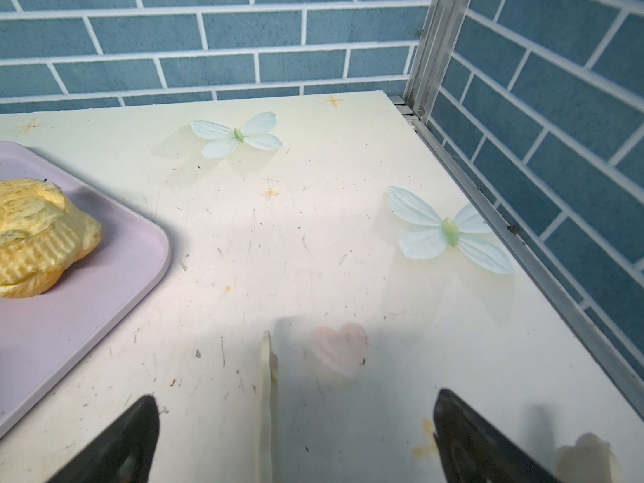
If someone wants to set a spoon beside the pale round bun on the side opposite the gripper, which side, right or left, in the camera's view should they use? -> left
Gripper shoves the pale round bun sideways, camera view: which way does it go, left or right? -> left
